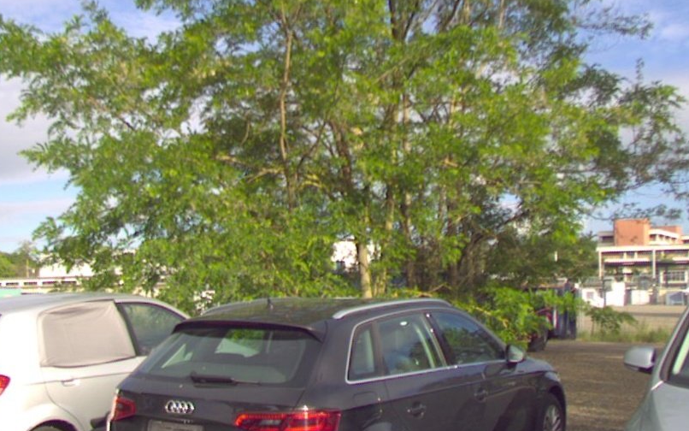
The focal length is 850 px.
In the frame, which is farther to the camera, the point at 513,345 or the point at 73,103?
the point at 73,103

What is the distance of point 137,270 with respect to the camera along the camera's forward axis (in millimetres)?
10679

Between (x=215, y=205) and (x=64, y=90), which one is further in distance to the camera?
(x=64, y=90)

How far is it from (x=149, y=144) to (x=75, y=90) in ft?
3.99

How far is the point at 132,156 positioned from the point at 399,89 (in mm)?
3605

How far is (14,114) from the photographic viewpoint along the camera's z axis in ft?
32.8

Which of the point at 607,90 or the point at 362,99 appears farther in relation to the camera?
the point at 607,90

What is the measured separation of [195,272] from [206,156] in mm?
1358

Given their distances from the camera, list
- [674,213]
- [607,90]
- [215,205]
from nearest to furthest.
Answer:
[215,205]
[674,213]
[607,90]

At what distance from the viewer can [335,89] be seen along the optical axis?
9.58 meters

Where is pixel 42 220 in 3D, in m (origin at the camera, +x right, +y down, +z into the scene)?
(-4.01, 0.05, 11.01)

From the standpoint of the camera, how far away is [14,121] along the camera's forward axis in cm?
1014

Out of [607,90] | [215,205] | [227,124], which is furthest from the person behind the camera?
[607,90]

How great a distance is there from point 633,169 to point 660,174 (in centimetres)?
51

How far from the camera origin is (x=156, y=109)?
10.7 metres

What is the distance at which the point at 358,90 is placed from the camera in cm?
927

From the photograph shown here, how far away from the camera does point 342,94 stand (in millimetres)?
9705

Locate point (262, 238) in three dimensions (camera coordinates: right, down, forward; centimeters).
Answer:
(-93, 25, 944)

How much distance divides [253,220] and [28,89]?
11.3 feet

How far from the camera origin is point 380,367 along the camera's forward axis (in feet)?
15.1

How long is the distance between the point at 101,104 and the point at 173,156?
1.46 meters

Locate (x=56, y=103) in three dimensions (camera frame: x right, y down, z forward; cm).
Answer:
(-381, -144, 1110)

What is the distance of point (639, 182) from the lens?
16.6 metres
